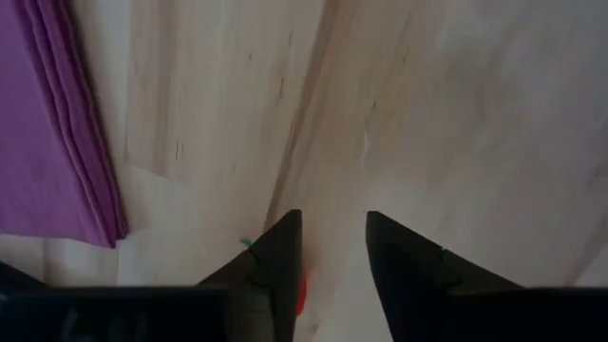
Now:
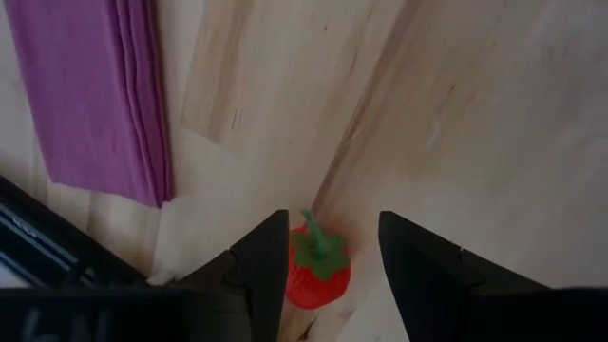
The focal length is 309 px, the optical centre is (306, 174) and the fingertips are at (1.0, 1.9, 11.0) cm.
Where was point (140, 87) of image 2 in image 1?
[75, 131]
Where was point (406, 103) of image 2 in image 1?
[335, 120]
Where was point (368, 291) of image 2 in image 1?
[328, 305]
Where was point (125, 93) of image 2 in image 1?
[62, 138]
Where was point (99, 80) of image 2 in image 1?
[32, 127]
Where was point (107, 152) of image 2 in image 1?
[52, 195]
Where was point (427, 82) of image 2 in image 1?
[351, 100]
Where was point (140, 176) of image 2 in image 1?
[88, 217]
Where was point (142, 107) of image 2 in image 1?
[80, 150]
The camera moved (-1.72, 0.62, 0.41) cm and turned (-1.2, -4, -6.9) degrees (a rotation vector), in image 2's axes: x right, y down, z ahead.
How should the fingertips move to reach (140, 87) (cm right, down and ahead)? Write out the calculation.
Match in image 1: (75, 131)
Lens distortion: small
Corrected for the turn = (75, 131) rotated by (1.2, 4, 6.9) degrees = (113, 102)
Parallax in x = 113 − 140 = -27 px
Pixels from centre = 113 − 306 = -193 px
Depth = (focal length × move right − pixels from centre × move ahead) / parallax = (309 × (-1.72) − (-193) × 0.41) / (-27) = (-531.48 − (-79.13)) / (-27) = -452.35 / (-27) = 16.8 cm
Right of the camera = (x − centre x) × depth / focal length = (140 − 306) × 16.8 / 309 = -9.0 cm
Down from the camera = (y − centre y) × depth / focal length = (87 − 174) × 16.8 / 309 = -4.7 cm
Offset = (right, down, depth) − fingertips = (-9.0, -4.7, 16.8) − (1.0, 1.9, 11.0) = (-10.0, -6.6, 5.8) cm
If I closed now, would that point be between the fingertips? no
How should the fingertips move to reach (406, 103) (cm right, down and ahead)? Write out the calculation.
Match in image 1: (335, 120)
Lens distortion: small
Corrected for the turn = (335, 120) rotated by (1.2, 4, 6.9) degrees = (364, 118)
Parallax in x = 364 − 406 = -42 px
Pixels from centre = 364 − 306 = 58 px
Depth = (focal length × move right − pixels from centre × move ahead) / parallax = (309 × (-1.72) − 58 × 0.41) / (-42) = (-531.48 − 23.78) / (-42) = -555.26 / (-42) = 13.2 cm
Right of the camera = (x − centre x) × depth / focal length = (406 − 306) × 13.2 / 309 = 4.3 cm
Down from the camera = (y − centre y) × depth / focal length = (103 − 174) × 13.2 / 309 = -3.0 cm
Offset = (right, down, depth) − fingertips = (4.3, -3.0, 13.2) − (1.0, 1.9, 11.0) = (3.3, -4.9, 2.2) cm
If I closed now, would that point be between the fingertips? no
